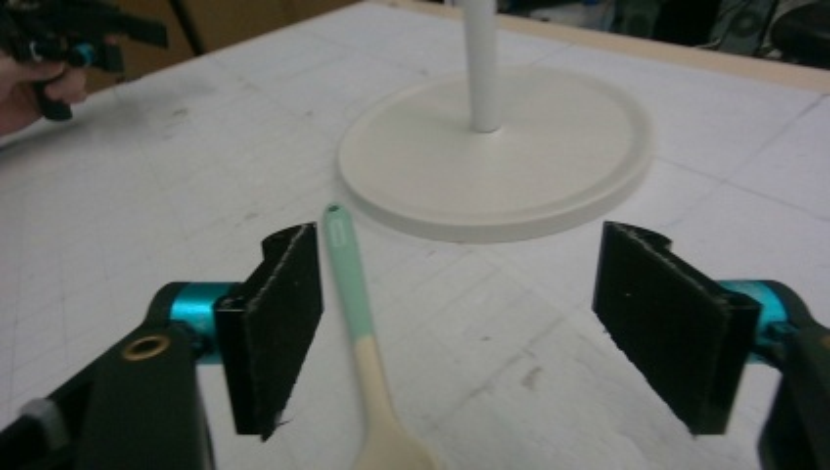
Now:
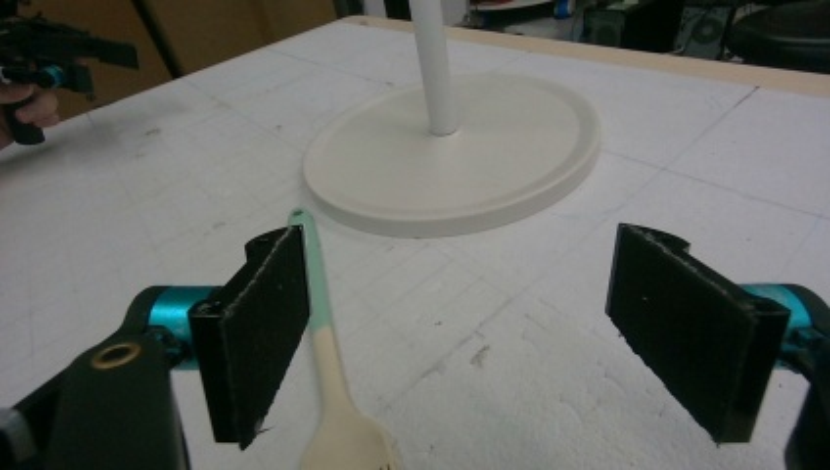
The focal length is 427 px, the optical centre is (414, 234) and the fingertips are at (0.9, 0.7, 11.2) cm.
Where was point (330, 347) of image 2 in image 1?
[372, 358]
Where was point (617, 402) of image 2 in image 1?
[684, 440]
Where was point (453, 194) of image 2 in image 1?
[498, 198]
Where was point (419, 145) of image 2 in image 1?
[459, 142]
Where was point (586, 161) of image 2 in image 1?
[640, 169]
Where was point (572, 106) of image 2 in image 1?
[623, 107]
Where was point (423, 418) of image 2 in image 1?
[473, 442]
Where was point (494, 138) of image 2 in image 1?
[539, 138]
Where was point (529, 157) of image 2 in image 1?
[578, 162]
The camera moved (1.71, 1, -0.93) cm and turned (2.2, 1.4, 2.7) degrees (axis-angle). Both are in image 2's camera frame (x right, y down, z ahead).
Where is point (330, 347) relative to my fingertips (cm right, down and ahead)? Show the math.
Same point in image 1: (372, 358)
Lens distortion: small
With the camera's turn undone = (372, 358) rotated by (-2.2, -1.4, -2.7) degrees = (367, 378)
Shift in x = 367 − 330 = 37 px
Pixels from centre = 367 − 414 = -47 px
Depth = (focal length × move right − pixels from centre × move ahead) ÷ shift = (427 × 1.71 − (-47) × (-0.93)) ÷ 37 = (730.17 − 43.71) ÷ 37 = 686.46 ÷ 37 = 18.6 cm
Right of the camera = (x − centre x) × depth ÷ focal length = (330 − 414) × 18.6 ÷ 427 = -3.7 cm
Down from the camera = (y − centre y) × depth ÷ focal length = (347 − 234) × 18.6 ÷ 427 = 4.9 cm
Offset = (right, down, depth) − fingertips = (-3.7, 4.9, 18.6) − (0.9, 0.7, 11.2) = (-4.6, 4.2, 7.4) cm
Between the fingers? no
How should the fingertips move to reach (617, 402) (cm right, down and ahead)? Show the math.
Same point in image 1: (684, 440)
Lens distortion: small
With the camera's turn undone = (684, 440) rotated by (-2.2, -1.4, -2.7) degrees = (684, 444)
Shift in x = 684 − 617 = 67 px
Pixels from centre = 684 − 414 = 270 px
Depth = (focal length × move right − pixels from centre × move ahead) ÷ shift = (427 × 1.71 − 270 × (-0.93)) ÷ 67 = (730.17 − (-251.1)) ÷ 67 = 981.27 ÷ 67 = 14.6 cm
Right of the camera = (x − centre x) × depth ÷ focal length = (617 − 414) × 14.6 ÷ 427 = 6.9 cm
Down from the camera = (y − centre y) × depth ÷ focal length = (402 − 234) × 14.6 ÷ 427 = 5.7 cm
Offset = (right, down, depth) − fingertips = (6.9, 5.7, 14.6) − (0.9, 0.7, 11.2) = (6.0, 5.0, 3.4) cm
Between the fingers? no
